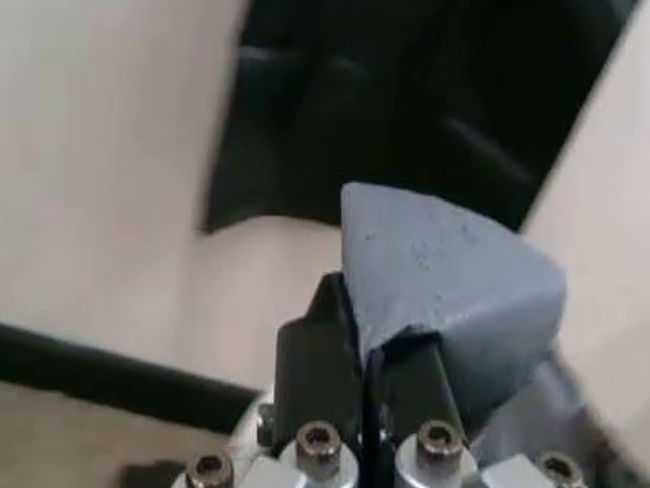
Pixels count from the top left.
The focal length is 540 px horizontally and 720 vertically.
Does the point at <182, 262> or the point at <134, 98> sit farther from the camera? the point at <182, 262>
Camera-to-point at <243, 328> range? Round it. roughly 53 centimetres
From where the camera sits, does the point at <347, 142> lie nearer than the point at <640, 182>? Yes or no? yes
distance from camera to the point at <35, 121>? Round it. roughly 40 centimetres
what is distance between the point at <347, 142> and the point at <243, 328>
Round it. roughly 17 centimetres
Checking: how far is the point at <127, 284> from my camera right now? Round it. roughly 48 centimetres
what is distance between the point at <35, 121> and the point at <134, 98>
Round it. roughly 7 centimetres
